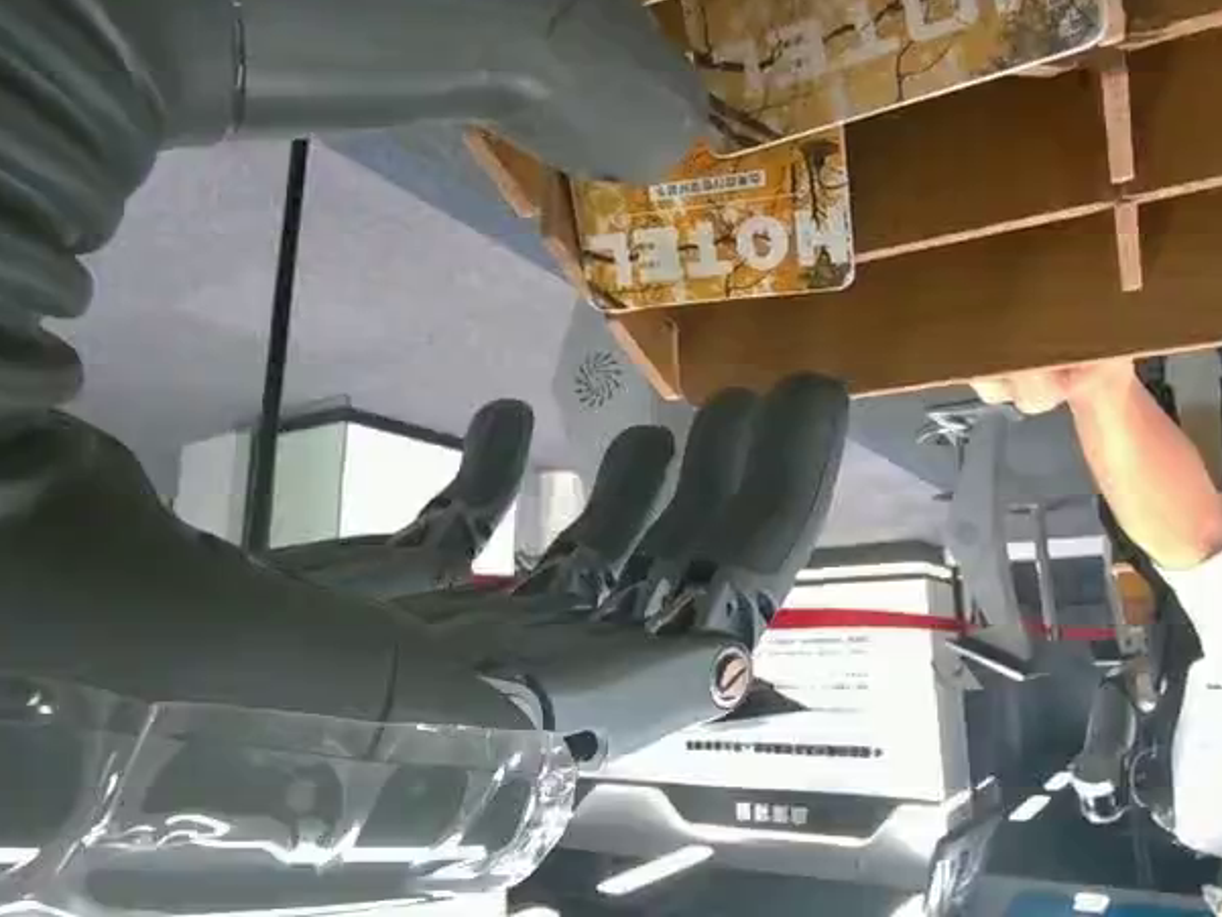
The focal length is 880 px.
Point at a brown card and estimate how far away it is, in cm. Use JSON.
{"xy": [728, 234], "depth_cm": 16.3}
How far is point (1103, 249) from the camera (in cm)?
16.6
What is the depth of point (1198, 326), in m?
0.16
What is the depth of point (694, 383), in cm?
19.6
